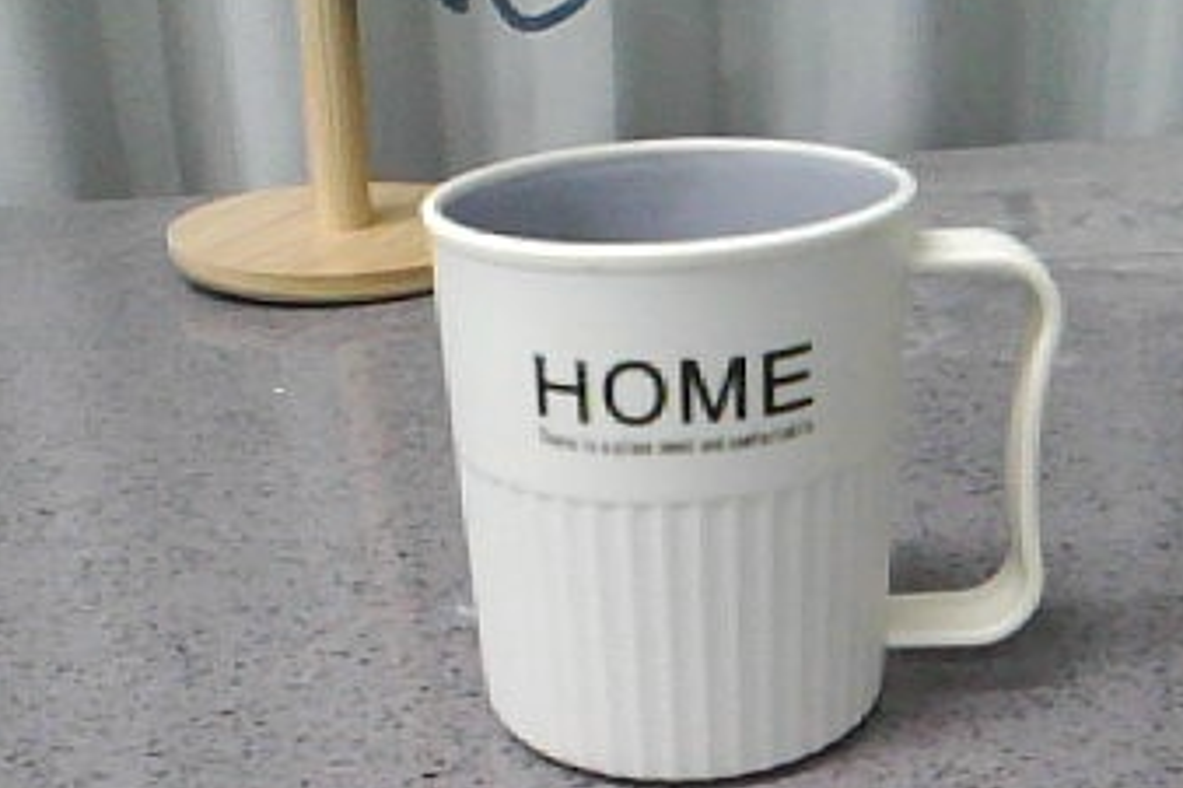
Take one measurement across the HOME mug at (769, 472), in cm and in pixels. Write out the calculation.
Actual size ≈ 11.6 cm
Endpoints: (726, 140), (806, 755)
Size in the image = √((806 − 726)² + (755 − 140)²) = 620 px
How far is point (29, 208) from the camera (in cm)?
75.0
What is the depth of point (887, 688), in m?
0.331
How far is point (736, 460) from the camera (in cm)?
27.3
